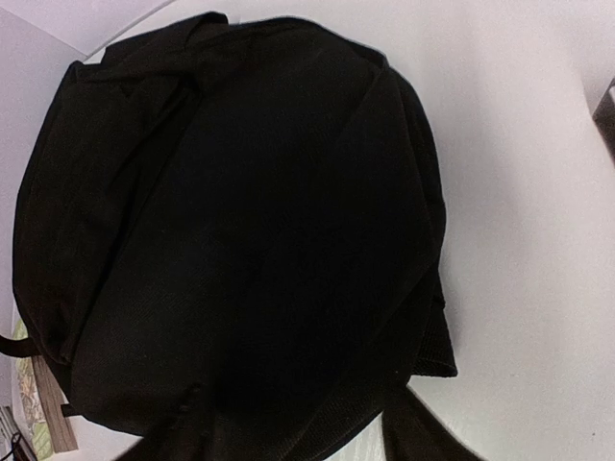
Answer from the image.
Q: dist the spot at pixel (12, 217) to the spot at pixel (25, 339)?
1: 29 cm
2: 49 cm
A: 1
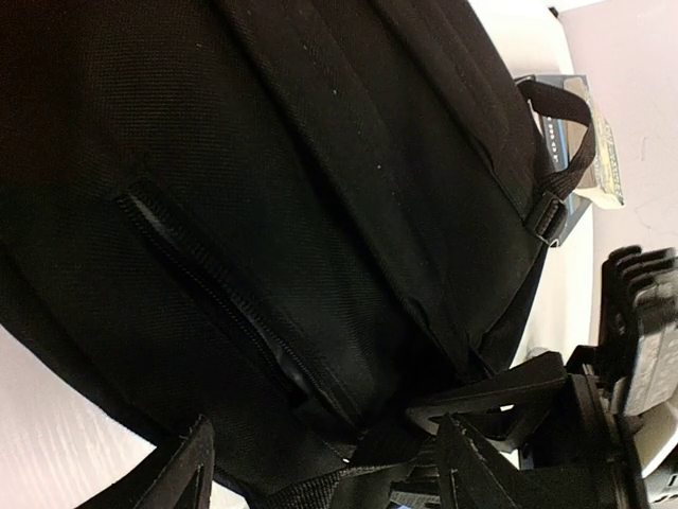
Q: dist the spot at pixel (563, 429) to the spot at pixel (158, 171)?
1: 11 cm
2: 18 cm
A: 2
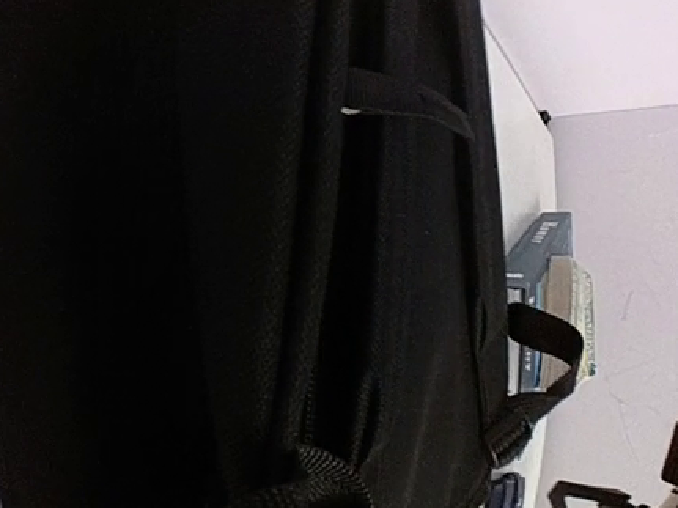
Q: dist the spot at pixel (540, 143) to the spot at pixel (126, 488)?
1: 110 cm
2: 71 cm
3: 170 cm
4: 46 cm
A: 2
